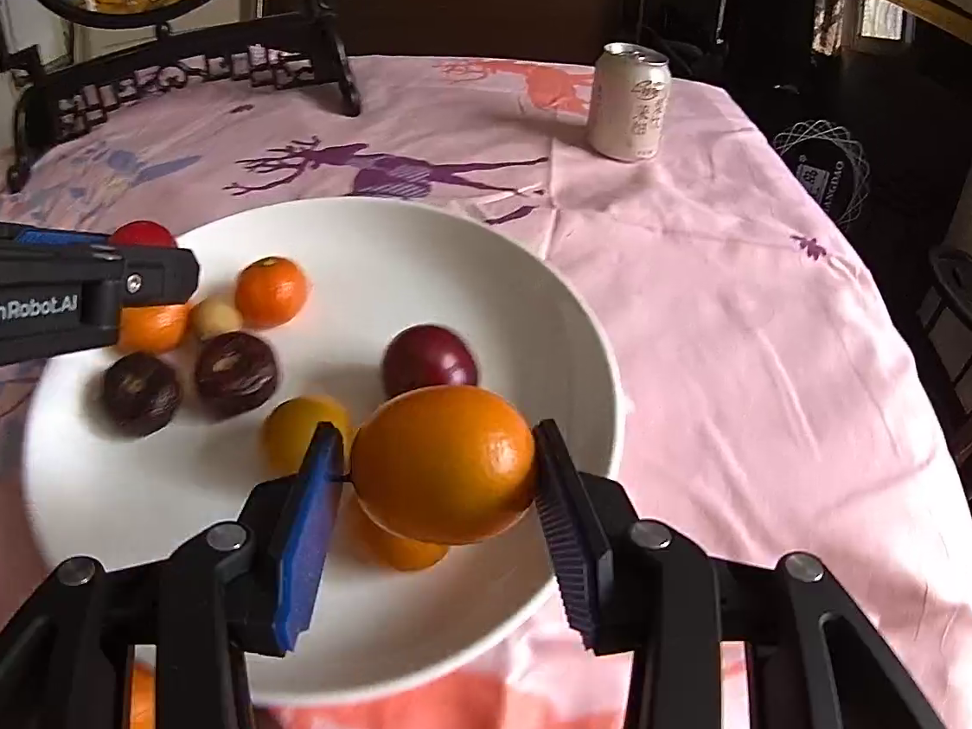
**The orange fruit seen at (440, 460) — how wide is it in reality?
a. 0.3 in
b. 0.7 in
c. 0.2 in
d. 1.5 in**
d

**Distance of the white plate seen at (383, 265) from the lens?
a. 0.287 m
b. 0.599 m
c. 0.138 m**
a

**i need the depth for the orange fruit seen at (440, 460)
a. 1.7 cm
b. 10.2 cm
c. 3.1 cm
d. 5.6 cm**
b

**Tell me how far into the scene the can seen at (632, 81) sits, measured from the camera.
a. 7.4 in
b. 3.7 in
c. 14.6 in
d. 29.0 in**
c

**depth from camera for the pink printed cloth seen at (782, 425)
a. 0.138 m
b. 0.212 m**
b

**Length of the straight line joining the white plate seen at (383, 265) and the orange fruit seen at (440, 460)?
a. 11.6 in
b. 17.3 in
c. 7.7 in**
c

